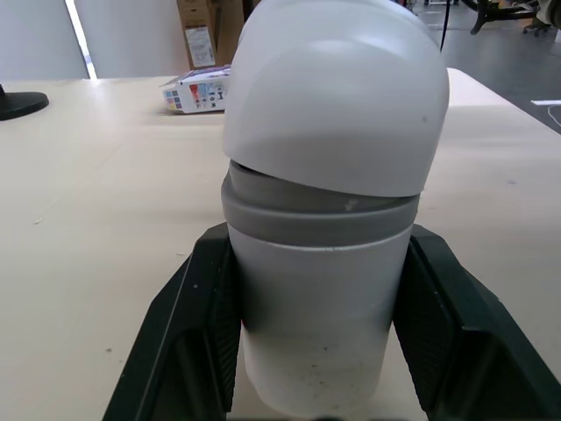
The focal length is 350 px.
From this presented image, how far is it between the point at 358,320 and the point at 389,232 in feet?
0.069

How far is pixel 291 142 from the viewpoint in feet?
0.192

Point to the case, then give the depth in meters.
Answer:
(323, 263), 0.064 meters

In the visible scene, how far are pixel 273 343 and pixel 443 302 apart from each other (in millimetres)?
38

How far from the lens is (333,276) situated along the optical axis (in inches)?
2.59

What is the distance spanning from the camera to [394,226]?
0.211 ft

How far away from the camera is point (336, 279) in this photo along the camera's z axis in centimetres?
6.6

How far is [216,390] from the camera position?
0.067 m

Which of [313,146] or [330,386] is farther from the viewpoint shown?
[330,386]

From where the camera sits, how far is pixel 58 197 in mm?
246

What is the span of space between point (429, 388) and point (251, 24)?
0.080 metres

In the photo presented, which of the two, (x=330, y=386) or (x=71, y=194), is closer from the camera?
(x=330, y=386)

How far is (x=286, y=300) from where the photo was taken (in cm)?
7.0

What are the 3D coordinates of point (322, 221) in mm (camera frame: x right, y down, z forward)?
(7, 1, 62)

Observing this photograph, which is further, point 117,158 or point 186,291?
point 117,158

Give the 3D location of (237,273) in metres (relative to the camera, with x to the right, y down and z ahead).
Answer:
(-0.010, 0.013, 0.076)

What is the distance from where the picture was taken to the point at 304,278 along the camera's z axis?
0.066 metres

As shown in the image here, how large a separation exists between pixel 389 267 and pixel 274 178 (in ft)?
0.097
